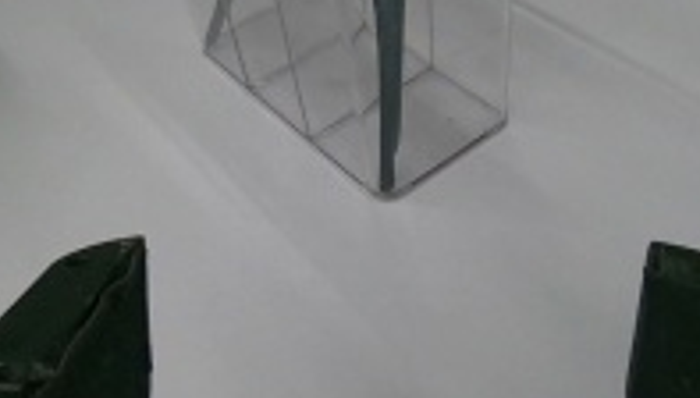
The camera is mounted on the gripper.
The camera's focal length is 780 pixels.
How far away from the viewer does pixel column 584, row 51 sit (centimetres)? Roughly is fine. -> 30cm
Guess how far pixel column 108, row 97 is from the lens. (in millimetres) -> 317mm
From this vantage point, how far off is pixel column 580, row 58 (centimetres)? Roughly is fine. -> 29cm
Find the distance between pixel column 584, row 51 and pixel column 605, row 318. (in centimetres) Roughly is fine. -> 12cm
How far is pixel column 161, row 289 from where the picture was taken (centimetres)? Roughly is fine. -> 24cm
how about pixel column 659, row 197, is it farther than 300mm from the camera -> no
